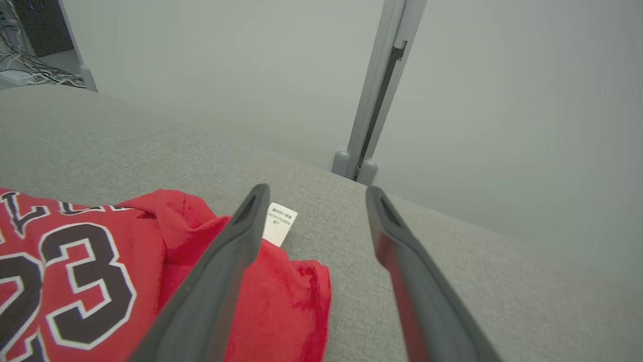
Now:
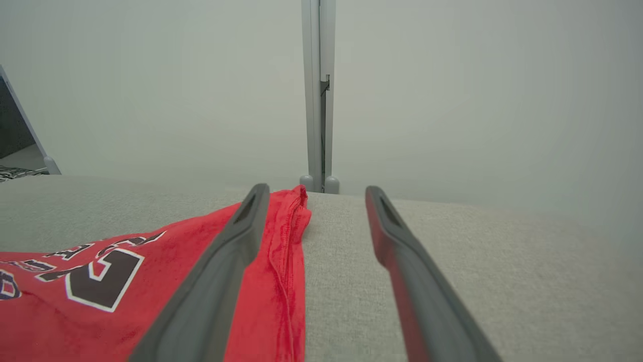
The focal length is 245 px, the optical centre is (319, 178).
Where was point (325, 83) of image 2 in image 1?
[399, 51]
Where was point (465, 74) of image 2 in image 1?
[577, 83]
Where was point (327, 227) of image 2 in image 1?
[369, 240]
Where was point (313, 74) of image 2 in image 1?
[387, 36]
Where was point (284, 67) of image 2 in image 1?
[354, 19]
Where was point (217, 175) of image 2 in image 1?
[249, 127]
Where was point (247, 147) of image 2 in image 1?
[288, 104]
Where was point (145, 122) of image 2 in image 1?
[185, 50]
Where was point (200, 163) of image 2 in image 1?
[234, 109]
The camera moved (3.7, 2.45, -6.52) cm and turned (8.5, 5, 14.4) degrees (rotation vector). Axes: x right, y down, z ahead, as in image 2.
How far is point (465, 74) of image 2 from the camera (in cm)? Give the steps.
Match in image 1: (577, 83)
Lens distortion: too large to triangulate
Estimated depth ≈ 48.7 cm
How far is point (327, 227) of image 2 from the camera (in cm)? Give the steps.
Match in image 1: (369, 240)
Lens distortion: small
With the camera's turn undone = (369, 240) rotated by (-8.5, -5, -14.4) degrees = (368, 266)
Parallax in x = 368 − 327 = 41 px
Pixels from centre = 368 − 319 = 49 px
Depth = (focal length × move right − pixels from centre × move ahead) / parallax = (245 × 3.7 − 49 × (-6.52)) / 41 = (906.5 − (-319.48)) / 41 = 1225.98 / 41 = 29.9 cm
